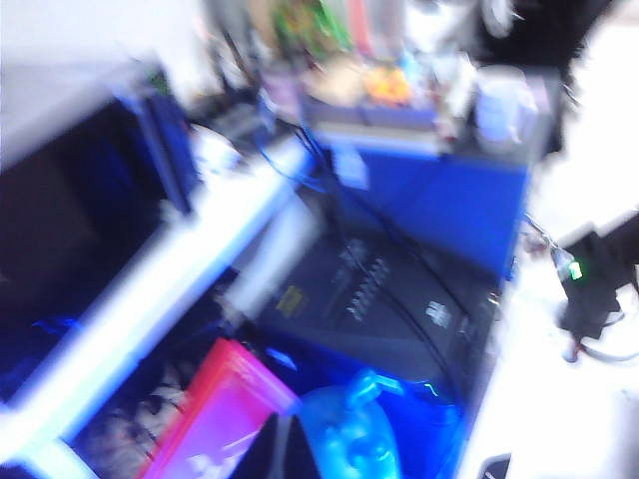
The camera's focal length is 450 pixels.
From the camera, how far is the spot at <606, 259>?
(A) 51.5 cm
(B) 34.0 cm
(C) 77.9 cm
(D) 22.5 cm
A

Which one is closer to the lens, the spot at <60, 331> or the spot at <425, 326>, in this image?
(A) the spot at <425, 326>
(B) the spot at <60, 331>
B

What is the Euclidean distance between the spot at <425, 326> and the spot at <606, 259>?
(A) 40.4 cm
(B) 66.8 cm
A

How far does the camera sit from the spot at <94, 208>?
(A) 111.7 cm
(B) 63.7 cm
B

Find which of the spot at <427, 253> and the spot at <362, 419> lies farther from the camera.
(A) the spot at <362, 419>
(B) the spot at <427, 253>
B

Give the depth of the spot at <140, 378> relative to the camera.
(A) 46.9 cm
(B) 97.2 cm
B

